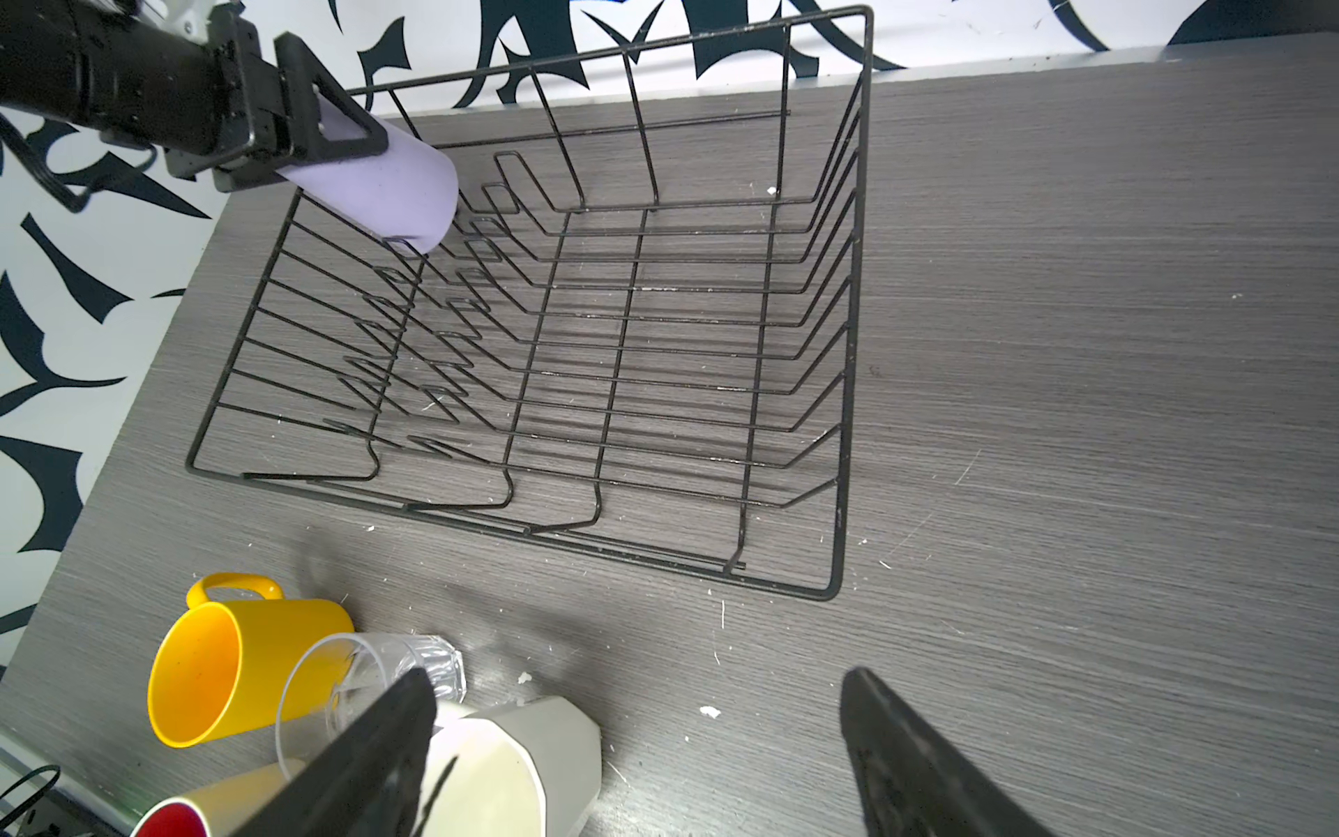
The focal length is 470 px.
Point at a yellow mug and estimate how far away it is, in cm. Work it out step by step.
Pixel: (230, 707)
Opposite edges: (183, 615), (280, 698)
Apparent size = sqrt((280 - 183)**2 + (698 - 615)**2) = 128 px
Real size ~ 8.6 cm
Distance = focal length * real size / apparent size = 470 * 8.6 / 128 = 31.6 cm
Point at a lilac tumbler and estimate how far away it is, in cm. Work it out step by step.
Pixel: (392, 193)
Opposite edges: (351, 220), (404, 131)
Apparent size = sqrt((404 - 351)**2 + (220 - 131)**2) = 104 px
Real size ~ 7.3 cm
Distance = focal length * real size / apparent size = 470 * 7.3 / 104 = 33.0 cm
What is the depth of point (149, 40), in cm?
24.2
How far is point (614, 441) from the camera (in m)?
0.373
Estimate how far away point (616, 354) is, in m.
0.394
